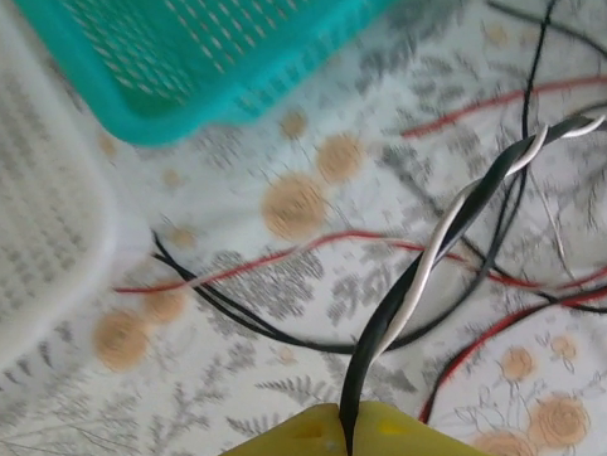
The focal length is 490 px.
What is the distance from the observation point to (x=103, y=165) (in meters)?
0.236

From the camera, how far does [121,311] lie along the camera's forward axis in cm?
33.7

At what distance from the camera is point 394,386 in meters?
0.283

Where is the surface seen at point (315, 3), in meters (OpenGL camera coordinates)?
(0.005, 0.094, -0.209)

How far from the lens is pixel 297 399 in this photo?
29.7cm

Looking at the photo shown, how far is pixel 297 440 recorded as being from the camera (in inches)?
2.99

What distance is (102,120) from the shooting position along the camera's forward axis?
9.06 inches

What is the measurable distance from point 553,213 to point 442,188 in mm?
64

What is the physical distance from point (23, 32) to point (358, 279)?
214 mm

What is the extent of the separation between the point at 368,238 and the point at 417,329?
62 millimetres

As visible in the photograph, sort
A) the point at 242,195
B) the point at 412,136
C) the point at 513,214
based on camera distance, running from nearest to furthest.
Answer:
1. the point at 513,214
2. the point at 412,136
3. the point at 242,195

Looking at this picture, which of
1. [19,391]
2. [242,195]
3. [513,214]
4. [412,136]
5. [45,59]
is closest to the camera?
[45,59]

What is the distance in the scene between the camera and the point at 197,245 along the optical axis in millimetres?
327

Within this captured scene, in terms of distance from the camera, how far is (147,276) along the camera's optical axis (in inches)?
13.15

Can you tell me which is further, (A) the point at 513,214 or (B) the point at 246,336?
(B) the point at 246,336

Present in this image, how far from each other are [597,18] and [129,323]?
347 millimetres

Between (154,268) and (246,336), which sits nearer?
(246,336)

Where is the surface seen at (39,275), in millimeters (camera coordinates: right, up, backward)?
(-182, -33, -352)

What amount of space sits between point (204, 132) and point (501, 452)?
10.61 inches

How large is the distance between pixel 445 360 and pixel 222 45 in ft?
0.814

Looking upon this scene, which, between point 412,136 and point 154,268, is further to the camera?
point 154,268

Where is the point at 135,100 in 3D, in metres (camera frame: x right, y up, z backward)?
(-0.079, 0.060, -0.242)

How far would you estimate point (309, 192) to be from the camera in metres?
0.311
